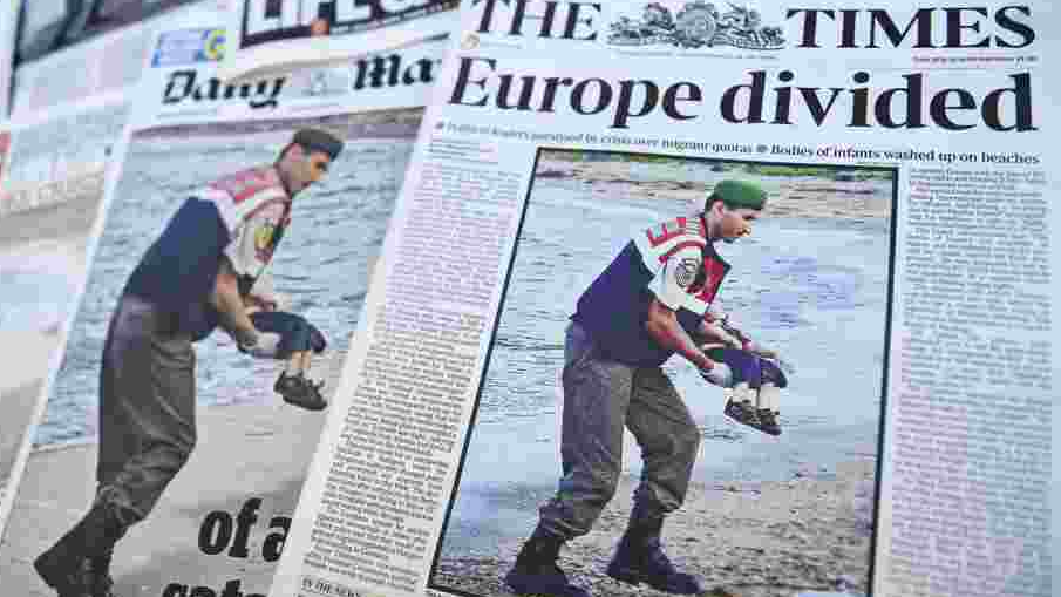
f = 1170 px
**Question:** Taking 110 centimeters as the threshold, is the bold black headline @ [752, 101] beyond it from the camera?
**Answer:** no

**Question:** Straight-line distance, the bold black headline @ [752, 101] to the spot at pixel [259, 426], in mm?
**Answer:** 263 millimeters

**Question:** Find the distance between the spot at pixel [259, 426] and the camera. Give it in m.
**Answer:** 0.53 meters

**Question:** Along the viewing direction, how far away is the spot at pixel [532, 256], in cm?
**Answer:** 50 centimeters

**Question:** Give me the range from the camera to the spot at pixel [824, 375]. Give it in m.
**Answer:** 0.46 meters

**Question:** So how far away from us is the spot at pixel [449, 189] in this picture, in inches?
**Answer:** 21 inches

